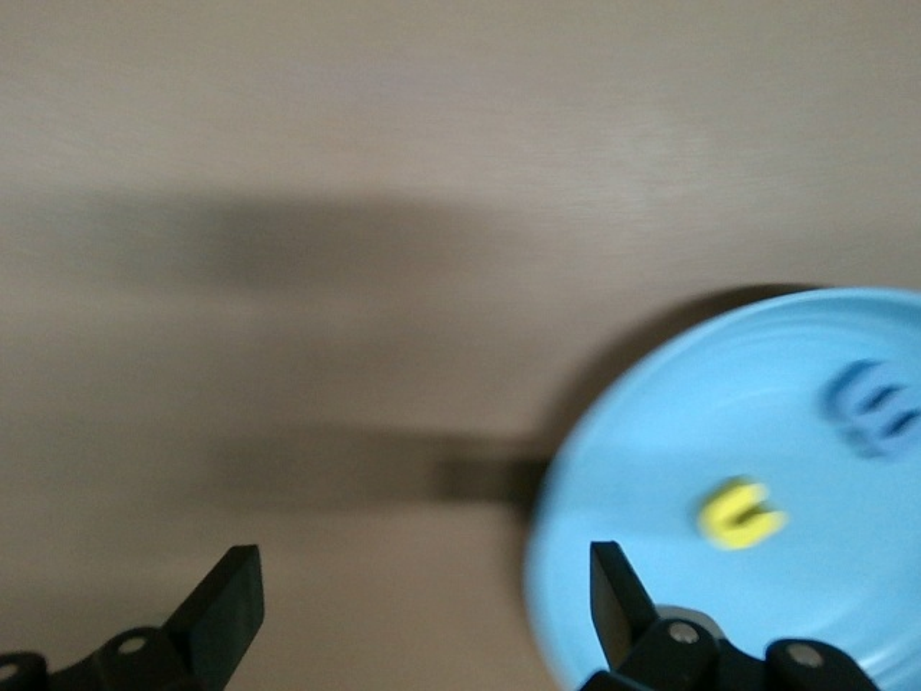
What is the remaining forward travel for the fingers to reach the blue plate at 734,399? about 0.045 metres
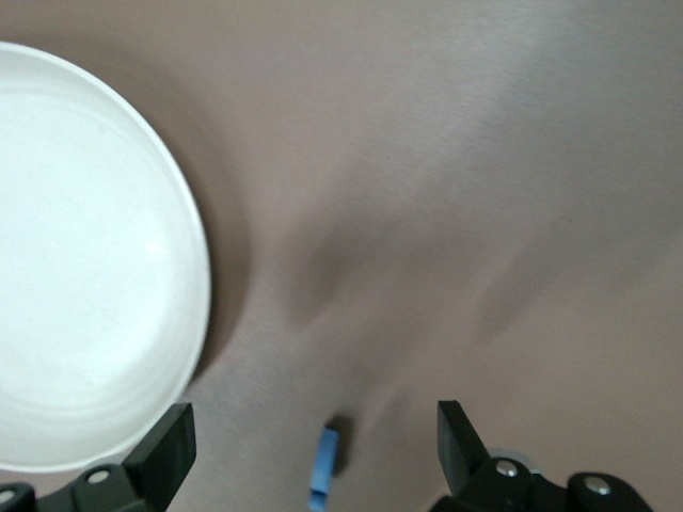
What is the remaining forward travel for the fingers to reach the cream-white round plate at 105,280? about 0.050 metres
